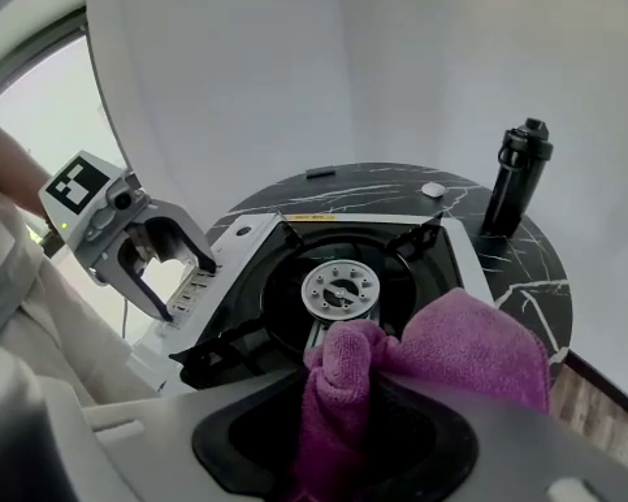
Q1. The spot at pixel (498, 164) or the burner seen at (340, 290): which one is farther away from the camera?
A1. The spot at pixel (498, 164)

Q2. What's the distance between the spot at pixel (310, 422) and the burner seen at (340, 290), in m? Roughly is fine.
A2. 0.11 m

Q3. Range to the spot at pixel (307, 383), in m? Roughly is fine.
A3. 0.09 m

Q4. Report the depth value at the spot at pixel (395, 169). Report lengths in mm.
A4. 619 mm

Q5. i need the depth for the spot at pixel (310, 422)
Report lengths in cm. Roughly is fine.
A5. 8 cm

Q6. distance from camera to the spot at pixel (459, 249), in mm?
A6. 175 mm

